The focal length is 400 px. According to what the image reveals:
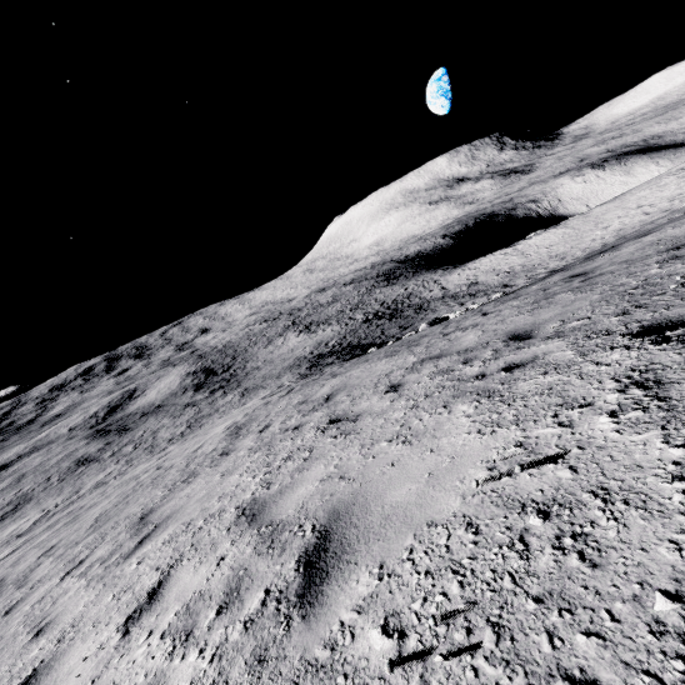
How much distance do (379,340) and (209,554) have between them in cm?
3419

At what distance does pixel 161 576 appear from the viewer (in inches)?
149

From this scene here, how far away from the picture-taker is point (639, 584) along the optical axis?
1.27m

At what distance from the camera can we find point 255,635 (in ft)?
6.97

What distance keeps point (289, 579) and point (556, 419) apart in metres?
2.01

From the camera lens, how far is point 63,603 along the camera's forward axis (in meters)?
4.82

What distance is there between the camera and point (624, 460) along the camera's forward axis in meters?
1.87

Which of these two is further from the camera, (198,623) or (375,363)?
(375,363)

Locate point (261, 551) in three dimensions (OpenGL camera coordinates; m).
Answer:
(-0.63, -1.65, -3.10)

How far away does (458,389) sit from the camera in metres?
4.51

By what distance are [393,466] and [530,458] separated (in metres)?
1.26

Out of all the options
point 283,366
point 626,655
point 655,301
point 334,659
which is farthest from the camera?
point 283,366

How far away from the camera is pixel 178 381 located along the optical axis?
228ft

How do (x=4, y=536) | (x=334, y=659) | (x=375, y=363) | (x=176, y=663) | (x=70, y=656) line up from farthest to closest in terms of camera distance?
(x=4, y=536)
(x=375, y=363)
(x=70, y=656)
(x=176, y=663)
(x=334, y=659)

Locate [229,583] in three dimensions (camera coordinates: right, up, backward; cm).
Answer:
(-83, -178, -291)

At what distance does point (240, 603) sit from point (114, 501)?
10787 mm

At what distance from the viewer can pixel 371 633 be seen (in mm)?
1683

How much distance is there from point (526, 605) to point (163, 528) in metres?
5.45

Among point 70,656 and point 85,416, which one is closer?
point 70,656

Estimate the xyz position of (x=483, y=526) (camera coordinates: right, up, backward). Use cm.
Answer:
(70, -92, -195)

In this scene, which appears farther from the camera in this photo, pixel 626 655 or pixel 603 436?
pixel 603 436

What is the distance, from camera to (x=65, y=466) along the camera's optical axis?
42244 mm

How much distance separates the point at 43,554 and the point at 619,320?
12123 millimetres
